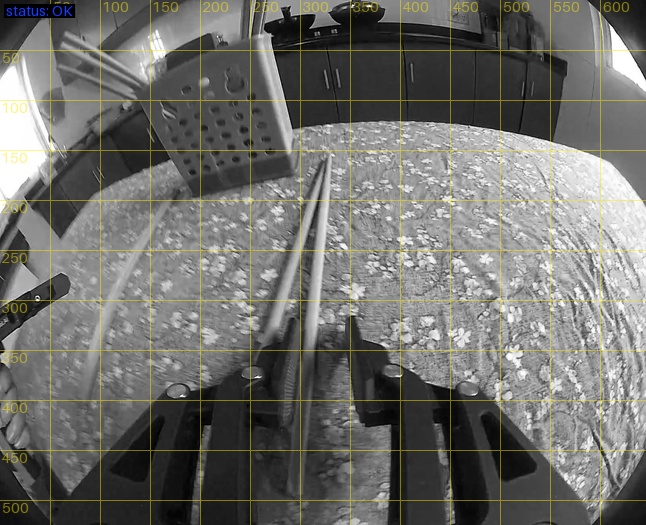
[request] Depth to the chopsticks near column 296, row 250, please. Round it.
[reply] Approx. 17 cm
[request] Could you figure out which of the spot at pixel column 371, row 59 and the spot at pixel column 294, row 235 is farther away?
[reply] The spot at pixel column 371, row 59
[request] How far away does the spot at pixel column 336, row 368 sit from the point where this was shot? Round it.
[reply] Approx. 12 cm
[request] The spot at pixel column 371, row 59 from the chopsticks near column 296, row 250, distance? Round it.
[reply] Approx. 125 cm
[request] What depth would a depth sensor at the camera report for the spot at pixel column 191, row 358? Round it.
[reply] Approx. 13 cm
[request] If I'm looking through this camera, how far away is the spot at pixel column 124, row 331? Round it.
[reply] Approx. 15 cm
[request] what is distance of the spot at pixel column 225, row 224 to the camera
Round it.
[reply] Approx. 21 cm
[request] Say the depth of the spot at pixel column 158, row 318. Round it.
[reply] Approx. 15 cm
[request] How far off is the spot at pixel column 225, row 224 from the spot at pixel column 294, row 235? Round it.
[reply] Approx. 7 cm
